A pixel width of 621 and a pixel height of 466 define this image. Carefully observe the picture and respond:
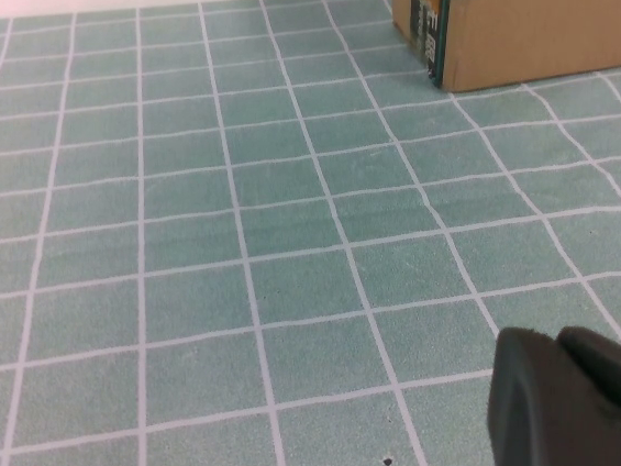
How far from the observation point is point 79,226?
341 mm

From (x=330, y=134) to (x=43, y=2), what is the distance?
0.29 meters

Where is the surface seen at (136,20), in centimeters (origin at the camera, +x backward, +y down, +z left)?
(-53.1, -16.9, 13.8)

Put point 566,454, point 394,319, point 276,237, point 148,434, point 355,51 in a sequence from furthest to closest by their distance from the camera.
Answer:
point 355,51 → point 276,237 → point 394,319 → point 148,434 → point 566,454

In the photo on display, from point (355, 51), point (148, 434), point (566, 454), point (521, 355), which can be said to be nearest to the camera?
point (566, 454)

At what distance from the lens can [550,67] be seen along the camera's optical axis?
42.5 cm

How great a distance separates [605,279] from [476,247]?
56mm

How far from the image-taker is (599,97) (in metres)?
0.42

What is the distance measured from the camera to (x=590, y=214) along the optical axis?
33.5 cm

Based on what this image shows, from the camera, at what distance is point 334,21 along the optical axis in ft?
1.70

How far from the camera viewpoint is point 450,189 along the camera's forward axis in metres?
0.35

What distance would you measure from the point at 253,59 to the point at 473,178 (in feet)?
0.64

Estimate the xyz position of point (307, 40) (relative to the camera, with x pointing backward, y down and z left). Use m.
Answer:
(-0.496, -0.142, 0.003)

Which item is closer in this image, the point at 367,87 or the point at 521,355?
the point at 521,355

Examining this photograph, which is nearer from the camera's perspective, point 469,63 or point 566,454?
point 566,454

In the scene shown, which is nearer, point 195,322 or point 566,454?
point 566,454

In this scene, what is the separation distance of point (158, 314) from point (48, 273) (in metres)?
0.06

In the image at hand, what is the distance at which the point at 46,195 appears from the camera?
1.187 ft

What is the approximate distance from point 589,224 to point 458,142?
0.09 metres

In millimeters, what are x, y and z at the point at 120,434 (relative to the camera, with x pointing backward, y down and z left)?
(-247, 75, 71)

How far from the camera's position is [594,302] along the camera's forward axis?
0.29 metres

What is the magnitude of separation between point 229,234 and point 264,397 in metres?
0.10

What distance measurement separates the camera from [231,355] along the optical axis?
27.4 cm
